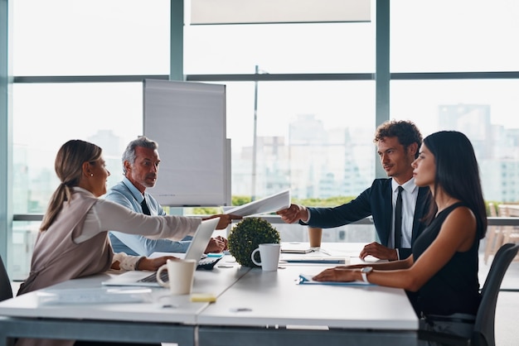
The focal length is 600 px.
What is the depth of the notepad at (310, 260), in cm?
297.5
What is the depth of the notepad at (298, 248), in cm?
345.2
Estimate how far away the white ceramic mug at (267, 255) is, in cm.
265.0
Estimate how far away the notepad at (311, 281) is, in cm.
227.9
